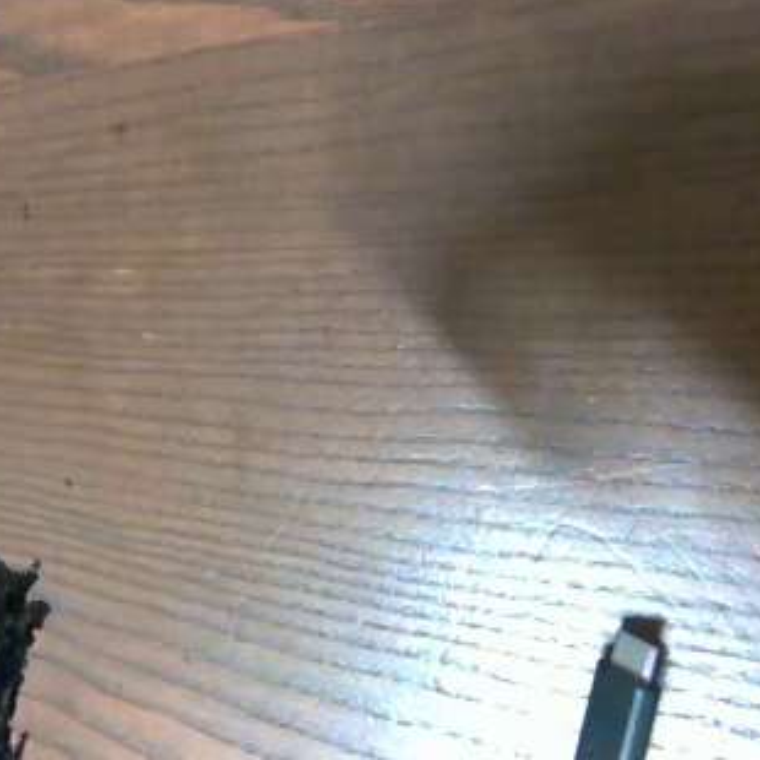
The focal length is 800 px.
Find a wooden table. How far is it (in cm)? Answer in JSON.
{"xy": [346, 170], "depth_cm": 16.9}
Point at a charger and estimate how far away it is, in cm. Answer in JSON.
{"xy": [619, 687], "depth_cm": 14.3}
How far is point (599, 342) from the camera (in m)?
0.146
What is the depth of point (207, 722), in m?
0.186
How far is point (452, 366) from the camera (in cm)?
15.9
